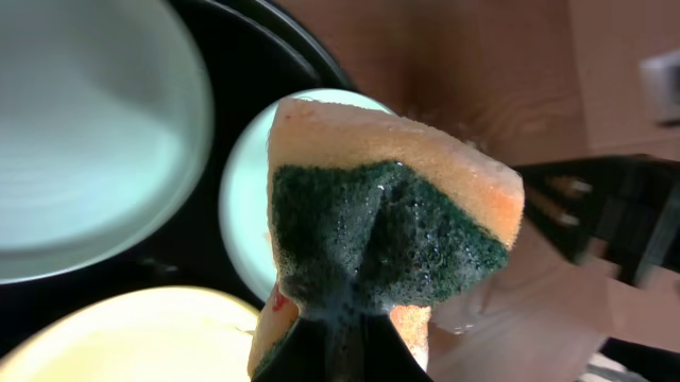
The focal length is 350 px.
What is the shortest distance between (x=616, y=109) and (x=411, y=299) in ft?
2.50

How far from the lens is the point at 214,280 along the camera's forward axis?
9.72 inches

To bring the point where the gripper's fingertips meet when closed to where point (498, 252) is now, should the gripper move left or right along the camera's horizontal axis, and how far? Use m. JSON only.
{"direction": "right", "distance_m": 0.037}

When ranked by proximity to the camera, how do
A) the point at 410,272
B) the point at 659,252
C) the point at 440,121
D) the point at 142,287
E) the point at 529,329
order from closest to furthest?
1. the point at 410,272
2. the point at 659,252
3. the point at 142,287
4. the point at 440,121
5. the point at 529,329

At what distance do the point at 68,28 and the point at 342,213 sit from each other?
0.22m

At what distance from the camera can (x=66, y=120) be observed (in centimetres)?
19.2

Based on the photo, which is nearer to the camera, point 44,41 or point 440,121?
point 44,41

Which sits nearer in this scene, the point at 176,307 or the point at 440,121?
the point at 176,307

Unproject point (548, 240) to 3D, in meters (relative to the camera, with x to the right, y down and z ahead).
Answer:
(0.129, 0.030, 0.214)

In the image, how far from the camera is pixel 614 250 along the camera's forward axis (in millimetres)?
191

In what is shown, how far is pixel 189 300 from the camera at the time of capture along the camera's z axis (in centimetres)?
22.6

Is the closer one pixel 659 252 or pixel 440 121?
pixel 659 252

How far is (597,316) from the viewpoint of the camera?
0.68 m

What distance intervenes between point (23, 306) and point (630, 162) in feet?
1.11

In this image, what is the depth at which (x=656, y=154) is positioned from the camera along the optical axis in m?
0.61

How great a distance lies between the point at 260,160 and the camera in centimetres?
26.2

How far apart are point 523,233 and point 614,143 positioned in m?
0.32

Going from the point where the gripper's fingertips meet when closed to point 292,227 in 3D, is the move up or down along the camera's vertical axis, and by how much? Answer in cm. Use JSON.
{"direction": "up", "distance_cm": 2.6}

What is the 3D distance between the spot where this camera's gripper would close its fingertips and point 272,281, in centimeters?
18.1

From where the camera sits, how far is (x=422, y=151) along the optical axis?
75 millimetres

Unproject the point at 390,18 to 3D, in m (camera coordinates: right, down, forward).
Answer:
(0.051, -0.187, 0.369)

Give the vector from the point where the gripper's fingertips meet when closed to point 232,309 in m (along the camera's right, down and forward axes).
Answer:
(-0.076, 0.048, 0.144)

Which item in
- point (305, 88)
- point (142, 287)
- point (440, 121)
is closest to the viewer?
point (142, 287)

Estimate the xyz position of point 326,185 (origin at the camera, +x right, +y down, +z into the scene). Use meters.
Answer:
(-0.003, -0.001, 0.070)

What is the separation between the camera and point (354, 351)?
0.07 metres

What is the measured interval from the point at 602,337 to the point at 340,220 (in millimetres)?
864

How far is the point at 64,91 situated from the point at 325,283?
208mm
